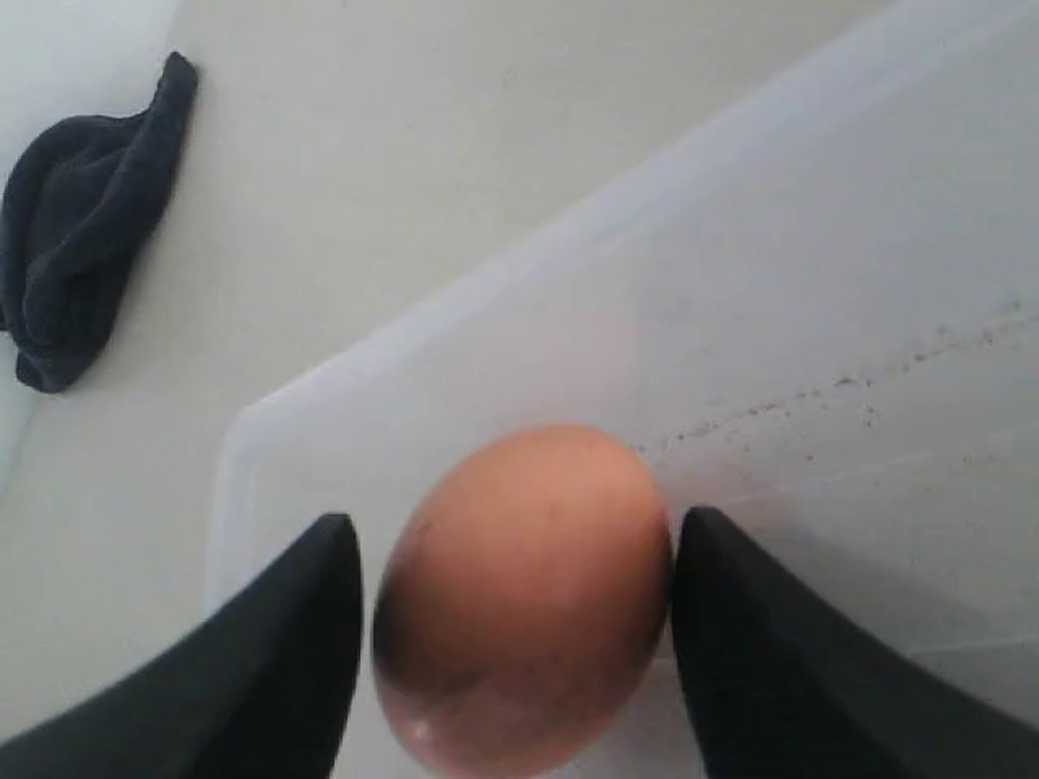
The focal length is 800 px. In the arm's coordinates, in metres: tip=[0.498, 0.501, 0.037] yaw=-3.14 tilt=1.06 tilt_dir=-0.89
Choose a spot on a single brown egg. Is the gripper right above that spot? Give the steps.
Single brown egg: pixel (523, 593)
Going straight down, the gripper lands at: (512, 567)
Offset right in the picture ≈ 0.016 m
Offset up in the picture ≈ -0.006 m
Picture right, in the arm's axes = (cos(yaw), sin(yaw)) = (cos(-3.14), sin(-3.14)) = (-1.000, -0.002)
Picture up, in the arm's axes = (-sin(yaw), cos(yaw)) = (0.002, -1.000)
Move = offset right × picture right + offset up × picture up = 0.016 × (-1.000, -0.002) + (-0.006) × (0.002, -1.000) = (-0.016, 0.006) m
Goal = tip + move = (0.498, 0.501) + (-0.016, 0.006) = (0.482, 0.507) m
Length of the move = √((-0.016)² + 0.006²) = 0.017 m
Lined up (within 0.02 m)? 0.017 < 0.02, so yes
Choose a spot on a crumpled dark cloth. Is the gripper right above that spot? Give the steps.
Crumpled dark cloth: pixel (81, 228)
Going straight down, the gripper lands at: (512, 567)
Offset right in the picture ≈ -0.320 m
Offset up in the picture ≈ 0.195 m
Picture right, in the arm's axes = (cos(yaw), sin(yaw)) = (cos(-3.14), sin(-3.14)) = (-1.000, -0.002)
Picture up, in the arm's axes = (-sin(yaw), cos(yaw)) = (0.002, -1.000)
Move = offset right × picture right + offset up × picture up = -0.320 × (-1.000, -0.002) + 0.195 × (0.002, -1.000) = (0.320, -0.194) m
Goal = tip + move = (0.498, 0.501) + (0.320, -0.194) = (0.818, 0.307) m
Length of the move = √(0.320² + (-0.194)²) = 0.374 m
Lined up (within 0.02 m)? 0.374 ≥ 0.02, so no
